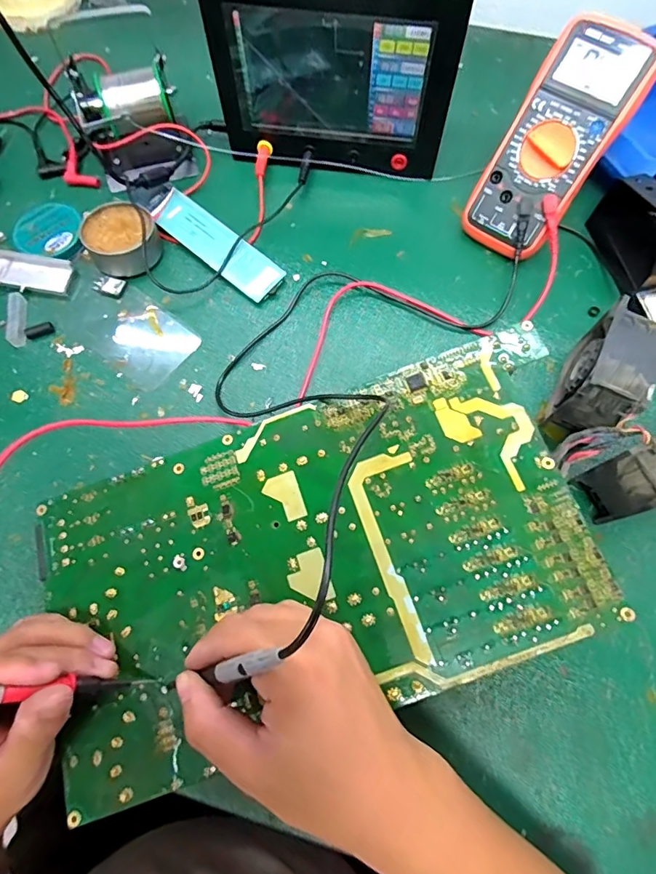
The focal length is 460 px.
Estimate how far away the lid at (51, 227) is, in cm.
43.7
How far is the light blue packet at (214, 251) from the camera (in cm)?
42.8
